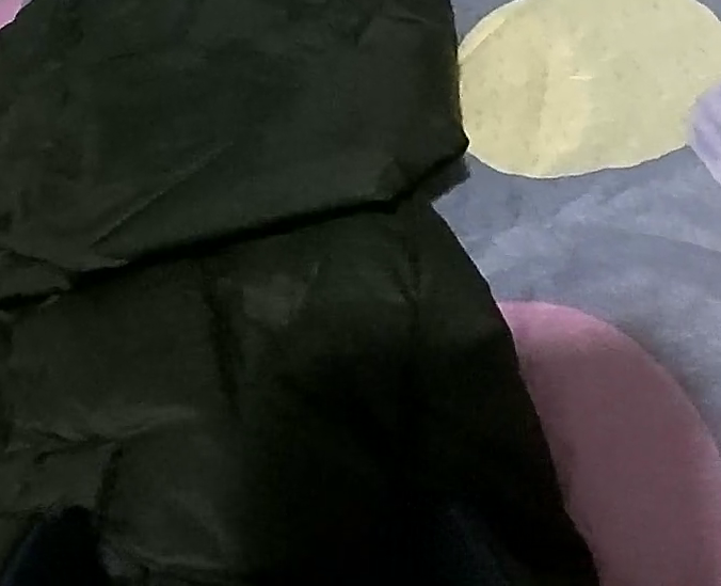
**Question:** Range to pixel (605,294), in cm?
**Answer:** Around 13 cm

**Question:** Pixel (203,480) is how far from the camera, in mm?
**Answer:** Around 126 mm

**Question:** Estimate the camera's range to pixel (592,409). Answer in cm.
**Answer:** Around 12 cm

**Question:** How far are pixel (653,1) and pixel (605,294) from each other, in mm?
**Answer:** Around 117 mm

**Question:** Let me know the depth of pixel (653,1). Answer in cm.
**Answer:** Around 18 cm

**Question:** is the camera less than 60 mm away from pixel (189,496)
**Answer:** No

